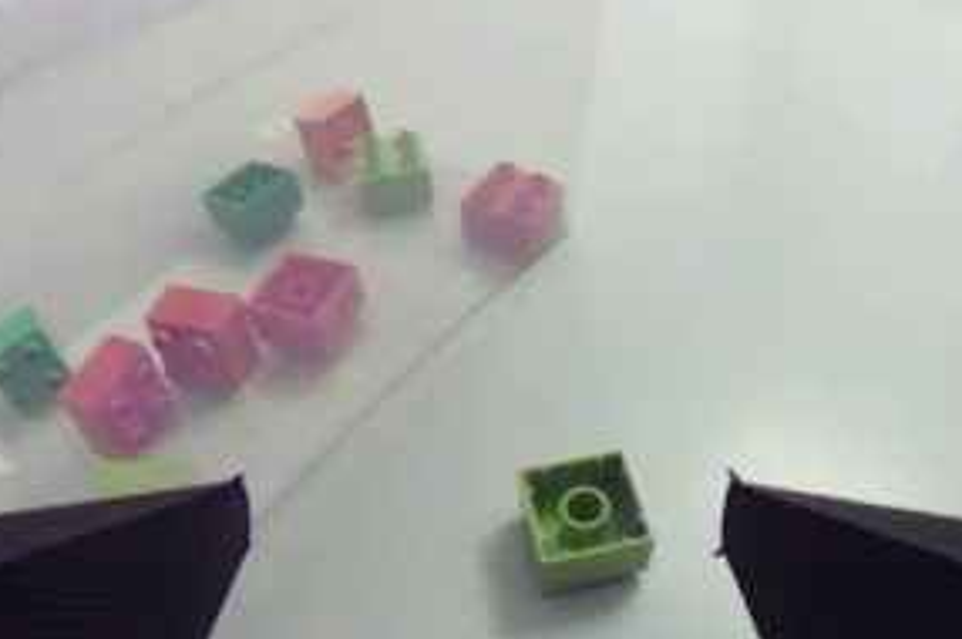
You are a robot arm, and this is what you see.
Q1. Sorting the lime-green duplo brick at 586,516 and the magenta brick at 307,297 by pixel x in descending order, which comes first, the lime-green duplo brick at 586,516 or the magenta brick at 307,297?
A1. the lime-green duplo brick

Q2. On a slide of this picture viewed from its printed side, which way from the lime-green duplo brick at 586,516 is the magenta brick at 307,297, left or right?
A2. left

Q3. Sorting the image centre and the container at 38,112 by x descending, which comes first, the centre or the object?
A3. the centre

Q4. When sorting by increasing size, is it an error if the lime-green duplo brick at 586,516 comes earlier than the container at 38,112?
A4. no

